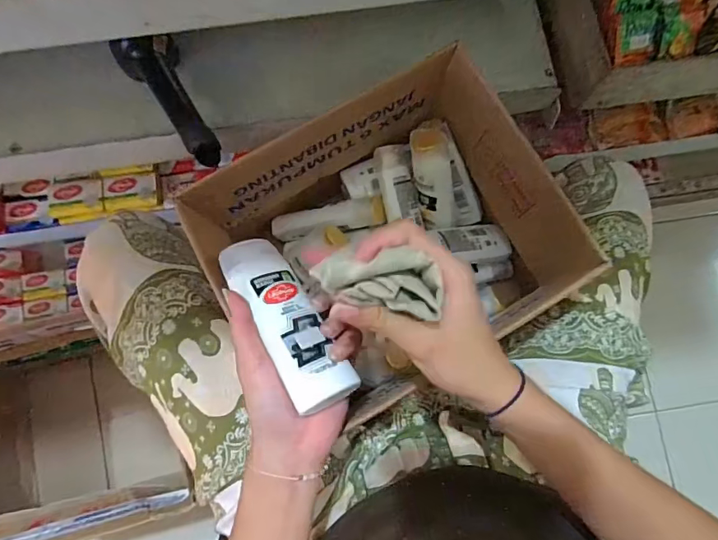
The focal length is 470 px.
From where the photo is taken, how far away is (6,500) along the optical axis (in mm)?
895

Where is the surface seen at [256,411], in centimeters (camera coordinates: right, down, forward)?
(-6.6, 9.2, 30.1)

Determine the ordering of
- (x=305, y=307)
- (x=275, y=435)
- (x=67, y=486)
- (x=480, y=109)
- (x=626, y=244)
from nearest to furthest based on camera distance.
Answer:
(x=275, y=435), (x=305, y=307), (x=480, y=109), (x=626, y=244), (x=67, y=486)

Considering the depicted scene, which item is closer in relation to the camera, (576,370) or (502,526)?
(502,526)

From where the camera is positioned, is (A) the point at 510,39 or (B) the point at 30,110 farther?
(B) the point at 30,110

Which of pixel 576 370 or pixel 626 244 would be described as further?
pixel 626 244

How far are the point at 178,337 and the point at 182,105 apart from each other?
0.22m

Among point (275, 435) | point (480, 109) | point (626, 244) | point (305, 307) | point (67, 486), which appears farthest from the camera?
point (67, 486)

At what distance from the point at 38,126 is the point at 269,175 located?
1.211ft

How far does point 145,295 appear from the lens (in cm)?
44.1

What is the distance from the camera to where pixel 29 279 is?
0.89 metres

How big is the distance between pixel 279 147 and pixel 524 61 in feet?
1.01

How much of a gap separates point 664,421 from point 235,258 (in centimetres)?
239.7

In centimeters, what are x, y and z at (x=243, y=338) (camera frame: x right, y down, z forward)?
(-7.7, 4.6, 30.9)

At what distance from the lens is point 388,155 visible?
1.610 feet

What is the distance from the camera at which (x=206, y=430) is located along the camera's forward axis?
0.41 m

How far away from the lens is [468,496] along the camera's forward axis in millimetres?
356

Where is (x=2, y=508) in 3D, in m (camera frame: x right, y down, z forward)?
(-0.672, 0.449, 0.883)

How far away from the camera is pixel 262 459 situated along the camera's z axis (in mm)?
299

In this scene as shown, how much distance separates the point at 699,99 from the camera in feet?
2.28

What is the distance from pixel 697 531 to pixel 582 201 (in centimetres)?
34.4

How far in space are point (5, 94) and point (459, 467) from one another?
2.149ft

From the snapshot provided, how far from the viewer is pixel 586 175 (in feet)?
1.76
